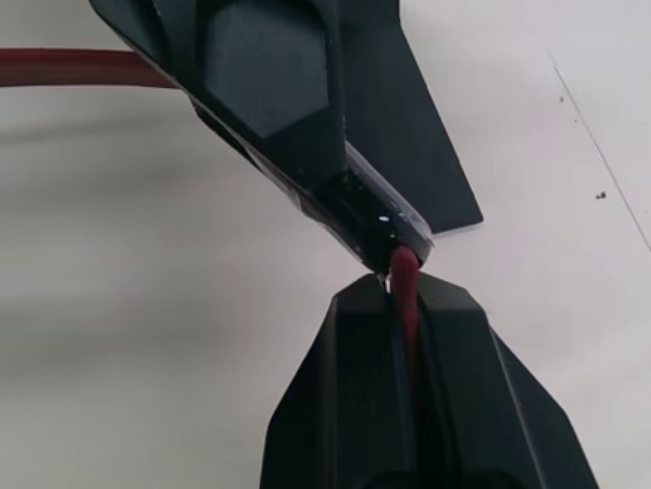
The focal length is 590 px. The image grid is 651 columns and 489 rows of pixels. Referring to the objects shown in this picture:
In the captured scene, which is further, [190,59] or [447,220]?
[447,220]

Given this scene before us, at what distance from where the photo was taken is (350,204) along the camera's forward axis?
0.262ft

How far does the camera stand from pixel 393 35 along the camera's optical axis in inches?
10.15

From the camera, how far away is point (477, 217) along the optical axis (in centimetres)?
24.5

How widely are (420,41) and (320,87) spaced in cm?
21.7

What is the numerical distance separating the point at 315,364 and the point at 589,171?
0.822 feet

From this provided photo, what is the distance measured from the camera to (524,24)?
29.6 centimetres

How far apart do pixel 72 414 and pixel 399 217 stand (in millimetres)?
124

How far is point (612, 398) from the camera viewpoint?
9.58 inches

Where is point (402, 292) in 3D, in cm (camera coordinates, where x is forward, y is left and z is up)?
(8.0, -1.1, -0.7)

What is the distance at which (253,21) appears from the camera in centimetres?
6.3

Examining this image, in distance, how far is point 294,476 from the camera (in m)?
0.061

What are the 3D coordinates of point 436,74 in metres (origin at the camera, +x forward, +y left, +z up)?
(0.262, -0.050, 0.077)

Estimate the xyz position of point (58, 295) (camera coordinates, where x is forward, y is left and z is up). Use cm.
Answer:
(17.2, 7.8, -1.5)

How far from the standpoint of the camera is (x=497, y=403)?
64 millimetres

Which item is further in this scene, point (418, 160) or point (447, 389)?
point (418, 160)

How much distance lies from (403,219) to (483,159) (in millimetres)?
185

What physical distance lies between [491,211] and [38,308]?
0.179m

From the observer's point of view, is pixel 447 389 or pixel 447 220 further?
pixel 447 220

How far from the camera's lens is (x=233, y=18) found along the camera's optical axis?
6.2 centimetres

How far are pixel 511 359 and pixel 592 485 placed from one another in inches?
0.66
